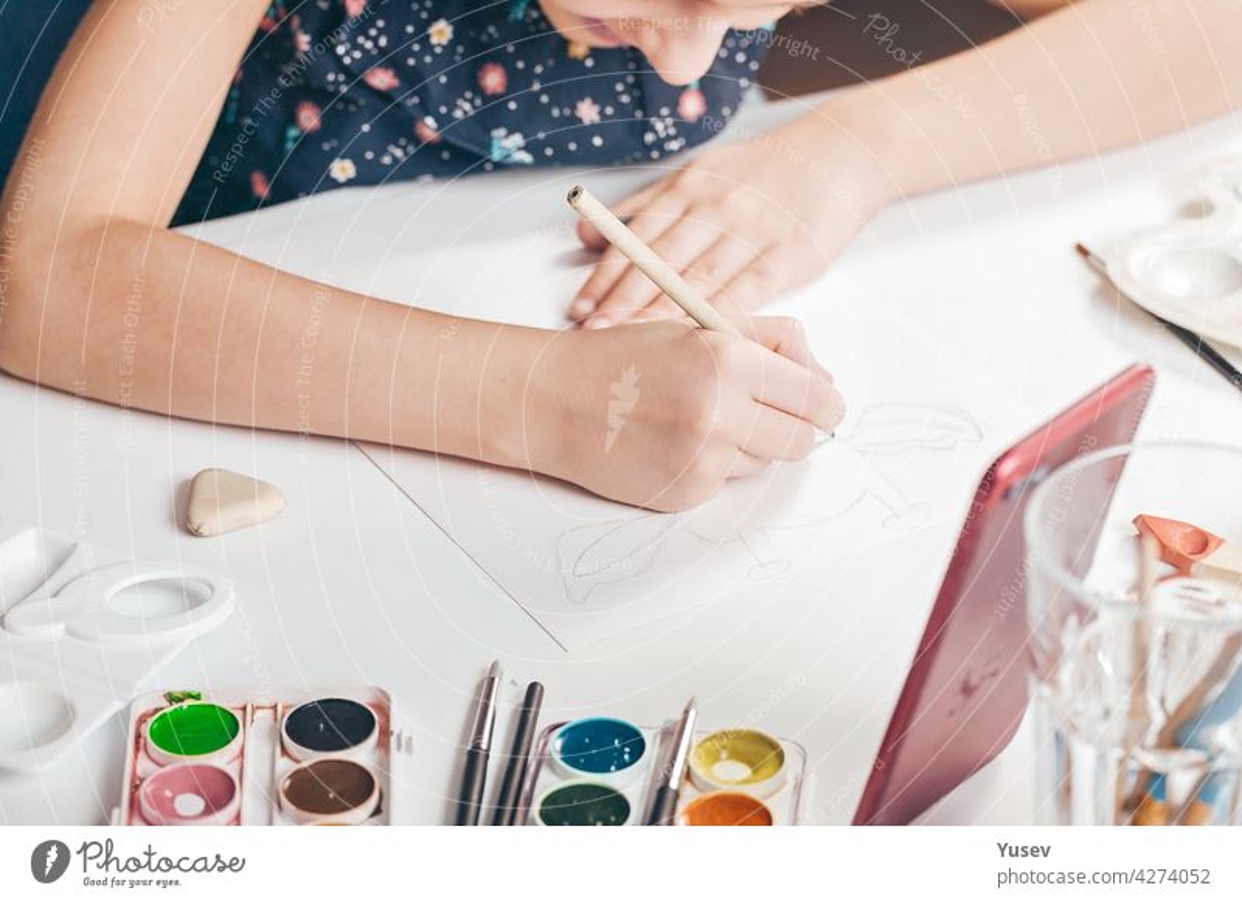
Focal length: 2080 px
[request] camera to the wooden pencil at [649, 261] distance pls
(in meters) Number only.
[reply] 0.781
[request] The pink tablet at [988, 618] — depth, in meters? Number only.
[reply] 0.639
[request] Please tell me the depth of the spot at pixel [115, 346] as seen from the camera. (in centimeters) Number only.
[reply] 84.4
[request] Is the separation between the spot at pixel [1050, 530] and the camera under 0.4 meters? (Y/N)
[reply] N
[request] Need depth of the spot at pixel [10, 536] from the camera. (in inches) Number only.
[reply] 29.6
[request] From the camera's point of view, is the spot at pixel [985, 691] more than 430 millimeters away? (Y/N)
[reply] Y
